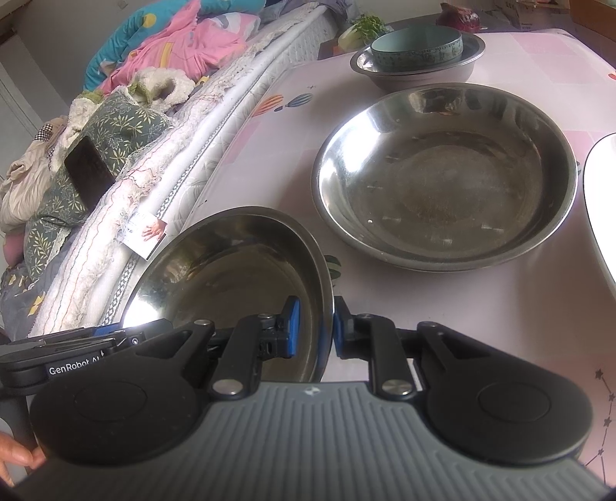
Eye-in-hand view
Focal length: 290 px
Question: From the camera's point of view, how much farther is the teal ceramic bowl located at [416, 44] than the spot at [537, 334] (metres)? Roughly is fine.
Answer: 0.19 m

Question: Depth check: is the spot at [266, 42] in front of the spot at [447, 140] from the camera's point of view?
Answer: nope

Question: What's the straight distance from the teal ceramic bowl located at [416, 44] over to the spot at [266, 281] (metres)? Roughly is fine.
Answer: 0.35 m

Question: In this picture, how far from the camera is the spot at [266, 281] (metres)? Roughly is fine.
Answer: 0.18 m

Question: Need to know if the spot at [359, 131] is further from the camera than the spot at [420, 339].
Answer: yep

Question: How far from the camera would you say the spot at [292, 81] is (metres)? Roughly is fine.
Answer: 0.48 m

